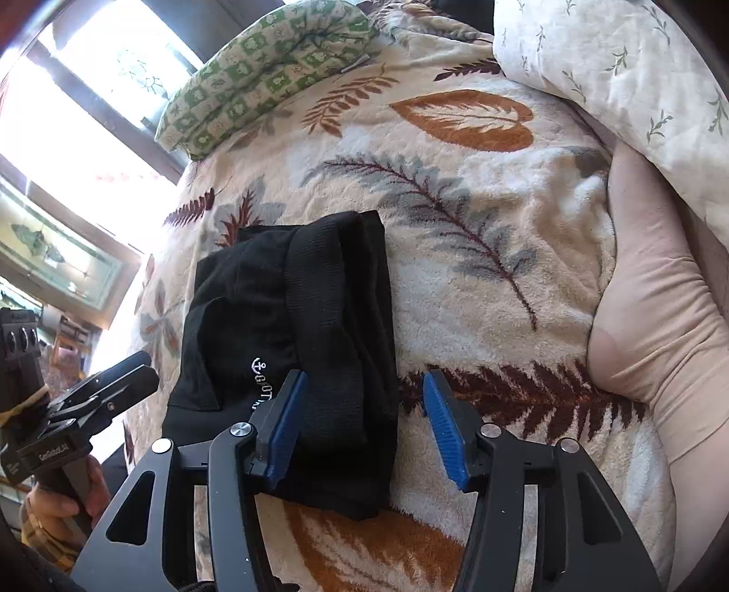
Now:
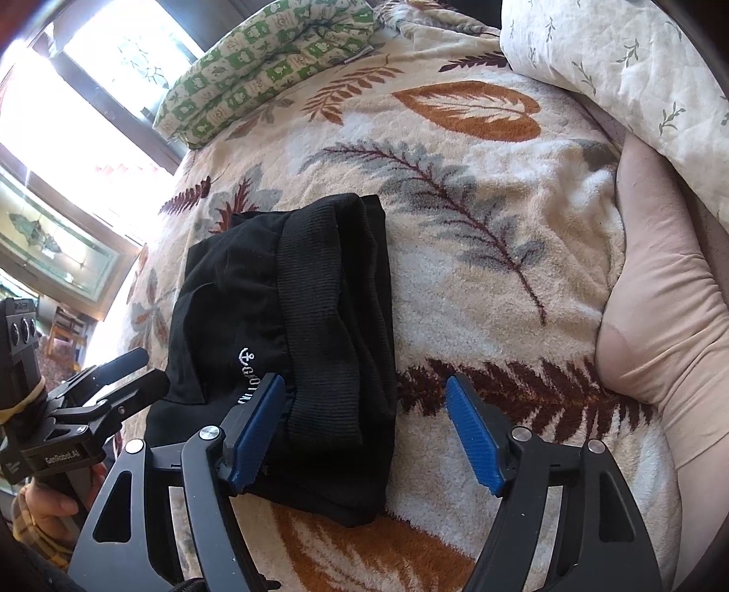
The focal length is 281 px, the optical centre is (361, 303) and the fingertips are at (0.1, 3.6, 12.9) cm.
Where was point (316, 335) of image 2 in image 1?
[322, 344]
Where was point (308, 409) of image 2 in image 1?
[315, 413]
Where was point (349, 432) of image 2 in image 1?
[353, 433]
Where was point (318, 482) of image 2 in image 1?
[327, 479]
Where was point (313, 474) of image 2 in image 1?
[322, 471]
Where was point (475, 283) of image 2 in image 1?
[469, 292]
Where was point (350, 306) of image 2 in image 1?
[353, 317]
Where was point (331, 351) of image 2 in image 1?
[336, 359]
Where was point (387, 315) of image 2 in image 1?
[388, 324]
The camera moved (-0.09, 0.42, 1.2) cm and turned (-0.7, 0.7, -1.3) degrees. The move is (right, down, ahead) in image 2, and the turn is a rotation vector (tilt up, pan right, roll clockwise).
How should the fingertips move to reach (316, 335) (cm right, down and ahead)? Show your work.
Same point in image 1: (322, 344)
Lens distortion: small
Without the rotation = (322, 344) rotated by (0.7, -0.7, 1.3) degrees = (318, 340)
Disparity in y = 340 − 335 = 5 px, too small to triangulate
Estimated depth ≈ 12.9 cm
Right of the camera = (x − centre x) × depth ÷ focal length = (316 − 361) × 12.9 ÷ 281 = -2.1 cm
Down from the camera = (y − centre y) × depth ÷ focal length = (335 − 303) × 12.9 ÷ 281 = 1.5 cm
Offset = (right, down, depth) − fingertips = (-2.1, 1.5, 12.9) − (0.1, 3.6, 12.9) = (-2.2, -2.1, 0.0) cm
Is that point where the fingertips would close? no
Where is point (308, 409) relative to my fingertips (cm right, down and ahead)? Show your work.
Same point in image 1: (315, 413)
Lens distortion: small
Without the rotation = (315, 413) rotated by (0.7, -0.7, 1.3) degrees = (309, 408)
Disparity in x = 309 − 308 = 1 px, too small to triangulate
Estimated depth ≈ 12.3 cm
Right of the camera ≈ -2.5 cm
Down from the camera ≈ 5.0 cm
Offset = (right, down, depth) − fingertips = (-2.5, 5.0, 12.3) − (0.1, 3.6, 12.9) = (-2.6, 1.4, -0.6) cm
Is that point where the fingertips would close? maybe
